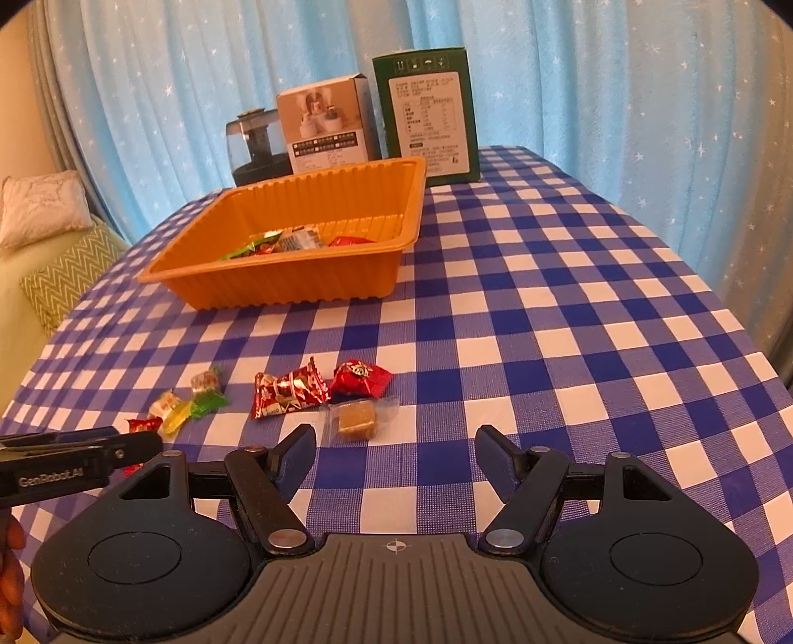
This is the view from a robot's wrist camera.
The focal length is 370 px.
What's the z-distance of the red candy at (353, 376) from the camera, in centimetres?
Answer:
The distance from the camera to the red candy at (353, 376) is 22.1 centimetres.
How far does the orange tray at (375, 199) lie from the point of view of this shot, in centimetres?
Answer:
Along the camera's viewing axis, the orange tray at (375, 199) is 41.3 centimetres out.
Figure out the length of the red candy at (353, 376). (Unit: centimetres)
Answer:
The estimate for the length of the red candy at (353, 376) is 3.5 centimetres.
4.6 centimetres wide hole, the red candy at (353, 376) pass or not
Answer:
Yes.
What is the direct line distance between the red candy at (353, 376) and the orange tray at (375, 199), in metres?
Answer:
The Euclidean distance from the red candy at (353, 376) to the orange tray at (375, 199) measures 0.269 metres.
